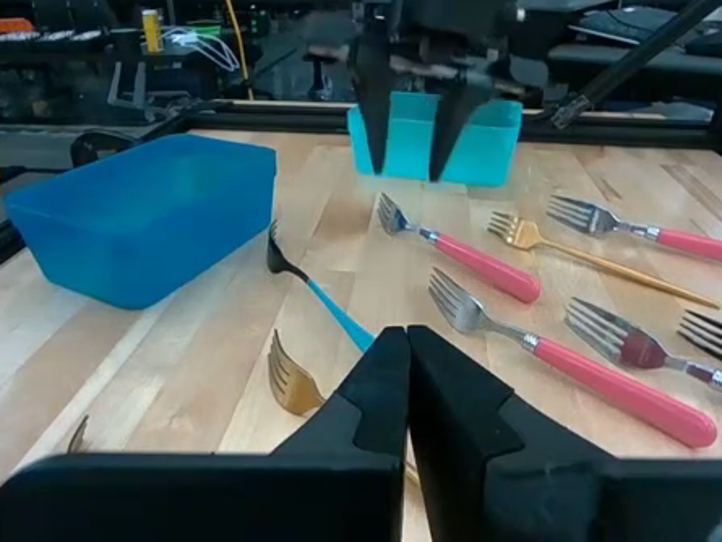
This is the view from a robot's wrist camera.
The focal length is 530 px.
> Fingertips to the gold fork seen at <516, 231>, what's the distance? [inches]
15 in.
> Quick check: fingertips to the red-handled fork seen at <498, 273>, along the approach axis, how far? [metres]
0.27 m.
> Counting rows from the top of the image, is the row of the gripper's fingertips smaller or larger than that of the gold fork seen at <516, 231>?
Larger.
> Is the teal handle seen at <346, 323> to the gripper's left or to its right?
Left.
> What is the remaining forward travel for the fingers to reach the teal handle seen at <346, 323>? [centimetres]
22 cm.
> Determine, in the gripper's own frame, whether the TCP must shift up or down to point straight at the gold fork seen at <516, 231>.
Down.
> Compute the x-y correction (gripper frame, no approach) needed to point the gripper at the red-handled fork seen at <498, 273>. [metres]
0.10 m to the right, 0.09 m down.
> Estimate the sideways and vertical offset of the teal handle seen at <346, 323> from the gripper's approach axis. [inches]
1 in to the left, 4 in down.
